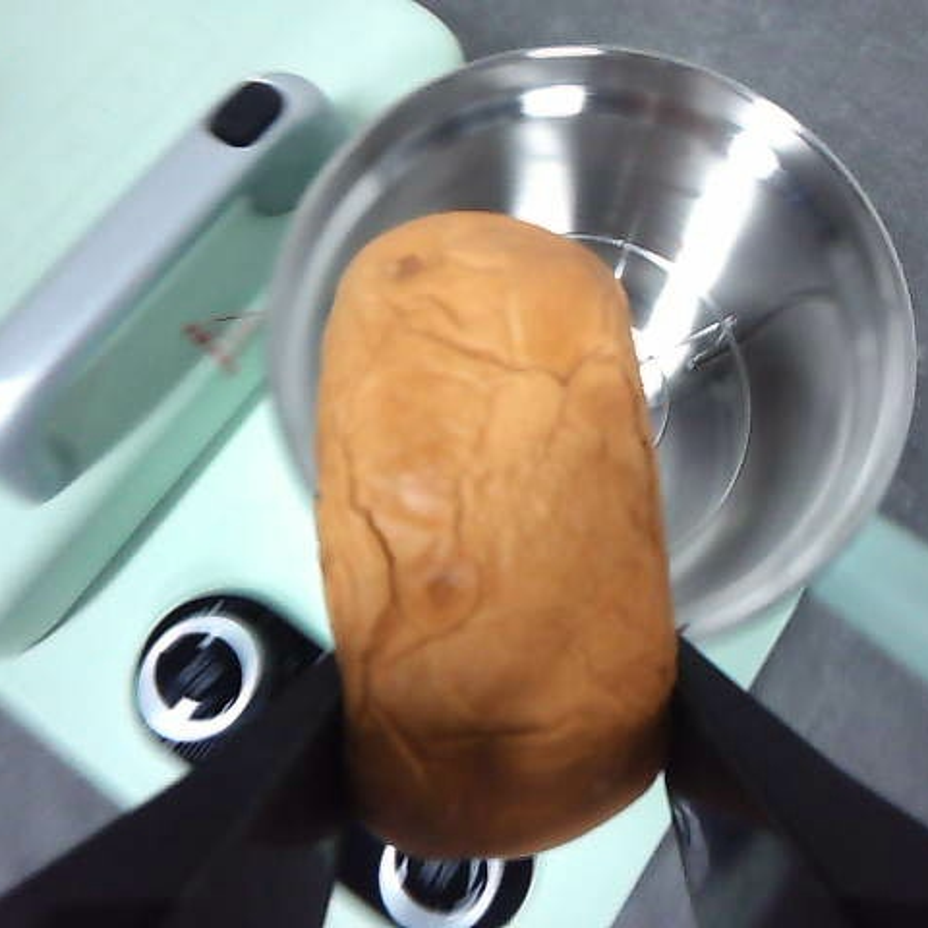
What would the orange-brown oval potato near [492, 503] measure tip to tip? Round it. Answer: 8 centimetres
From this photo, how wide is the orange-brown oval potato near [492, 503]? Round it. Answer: 4 centimetres
